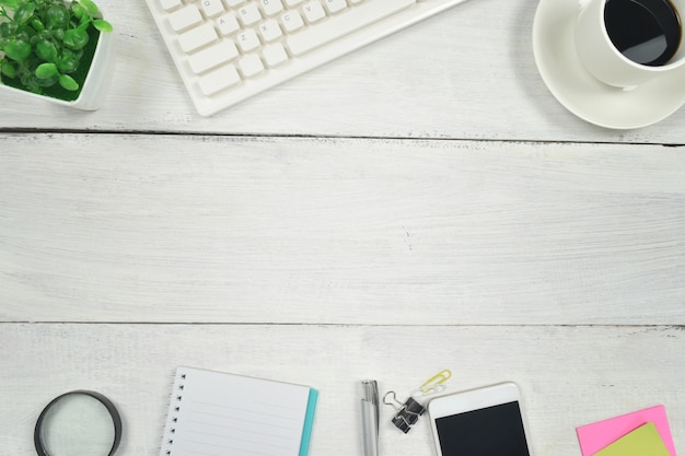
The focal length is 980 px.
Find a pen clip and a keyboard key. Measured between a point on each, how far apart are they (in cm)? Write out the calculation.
Pen clip: pixel (371, 397), depth: about 78.4 cm
Keyboard key: pixel (212, 57), depth: about 77.5 cm
Gap across the image: about 29.8 cm
Depth gap = 78.4 - 77.5 = 0.9 cm
Straight-line distance = sqrt(gap across the image^2 + depth gap^2) = sqrt(29.8^2 + 0.9^2) = 29.8 cm
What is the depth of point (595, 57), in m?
0.76
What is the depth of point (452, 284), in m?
0.81
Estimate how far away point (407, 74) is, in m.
0.82
